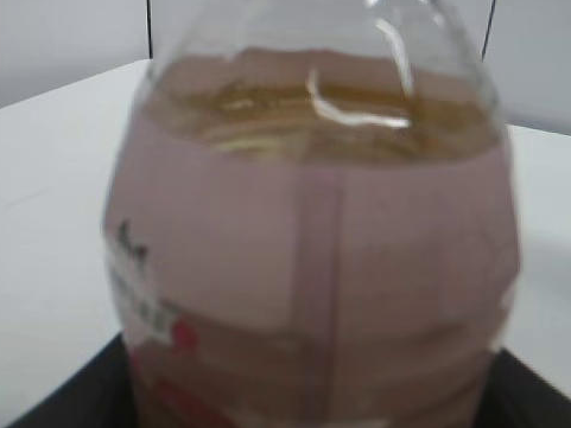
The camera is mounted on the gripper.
- I need to know which of point (x=109, y=300) and point (x=4, y=174) is farther from the camera.
A. point (x=4, y=174)
B. point (x=109, y=300)
- A. point (x=4, y=174)
- the depth at point (x=171, y=13)?
A. 0.64 metres
B. 1.15 metres
- A. 0.64 metres
- Compute the depth of point (x=35, y=120) in camera coordinates.
A. 0.25 metres
B. 0.47 metres
- B. 0.47 metres
- How far is point (x=109, y=300) to point (x=35, y=120)?
A. 0.16 metres
B. 0.24 metres
C. 0.36 metres
- B. 0.24 metres
- What's the depth to point (x=36, y=24)?
A. 1.10 metres
B. 0.55 metres
- B. 0.55 metres
- Length of the straight line joining point (x=171, y=13) and point (x=12, y=120)?
A. 0.14 metres
B. 0.25 metres
- B. 0.25 metres
- Answer this for the image: point (x=12, y=120) closer to the camera than point (x=95, y=286)?
A. Yes
B. No
- B. No
